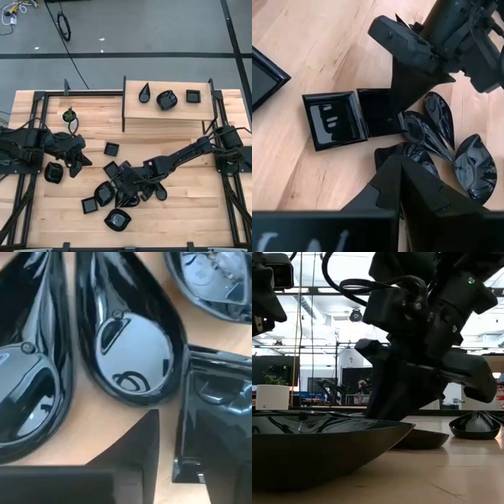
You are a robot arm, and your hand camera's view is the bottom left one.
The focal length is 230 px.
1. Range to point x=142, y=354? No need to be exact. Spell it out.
One hundred six millimetres
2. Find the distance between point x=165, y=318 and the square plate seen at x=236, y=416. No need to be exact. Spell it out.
Sixty-six millimetres
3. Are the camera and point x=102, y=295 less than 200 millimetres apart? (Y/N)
Y
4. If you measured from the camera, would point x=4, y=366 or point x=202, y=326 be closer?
Point x=4, y=366
